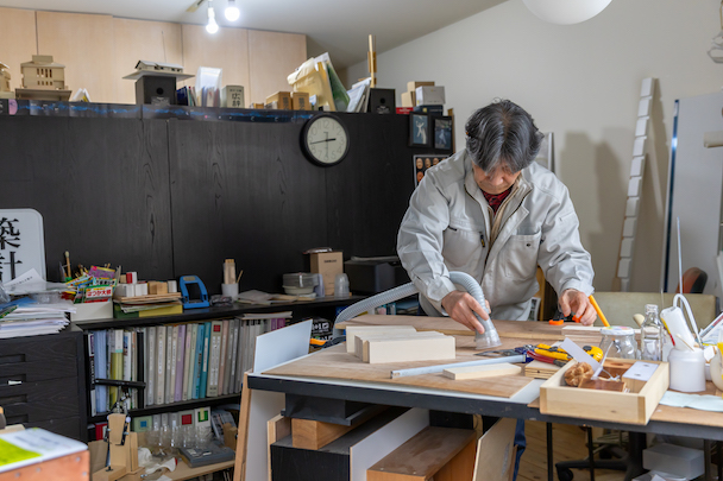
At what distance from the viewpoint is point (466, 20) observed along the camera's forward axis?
5649 mm

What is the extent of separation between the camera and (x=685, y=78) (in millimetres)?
3853

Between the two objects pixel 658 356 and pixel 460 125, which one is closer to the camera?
pixel 658 356

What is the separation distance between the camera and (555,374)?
1.27 m

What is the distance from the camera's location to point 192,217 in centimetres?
328

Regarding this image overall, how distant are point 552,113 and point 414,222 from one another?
3011 millimetres

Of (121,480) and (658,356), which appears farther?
(121,480)

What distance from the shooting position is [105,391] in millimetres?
2788

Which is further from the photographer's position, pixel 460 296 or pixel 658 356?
pixel 460 296

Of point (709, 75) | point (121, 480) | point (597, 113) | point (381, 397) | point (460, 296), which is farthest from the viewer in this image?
point (597, 113)

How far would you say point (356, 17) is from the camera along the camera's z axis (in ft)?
18.6

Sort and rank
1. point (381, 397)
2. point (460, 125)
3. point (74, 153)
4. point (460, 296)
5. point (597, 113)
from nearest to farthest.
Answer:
1. point (381, 397)
2. point (460, 296)
3. point (74, 153)
4. point (597, 113)
5. point (460, 125)

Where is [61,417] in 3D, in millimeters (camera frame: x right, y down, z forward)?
(-1136, 671, 2403)

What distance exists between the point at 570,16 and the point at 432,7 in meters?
3.16

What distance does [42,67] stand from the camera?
10.1ft

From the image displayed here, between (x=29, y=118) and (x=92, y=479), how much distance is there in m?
1.64

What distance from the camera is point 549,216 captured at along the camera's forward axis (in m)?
2.24

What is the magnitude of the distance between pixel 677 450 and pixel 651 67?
2.53m

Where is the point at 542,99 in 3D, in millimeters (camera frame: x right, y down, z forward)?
(1390, -1085, 4899)

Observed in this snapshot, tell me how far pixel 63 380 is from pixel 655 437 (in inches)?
100

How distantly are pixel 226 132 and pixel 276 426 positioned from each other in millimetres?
2145

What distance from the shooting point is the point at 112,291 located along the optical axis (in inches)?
114

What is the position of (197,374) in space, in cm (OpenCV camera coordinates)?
(-76, 63, 296)
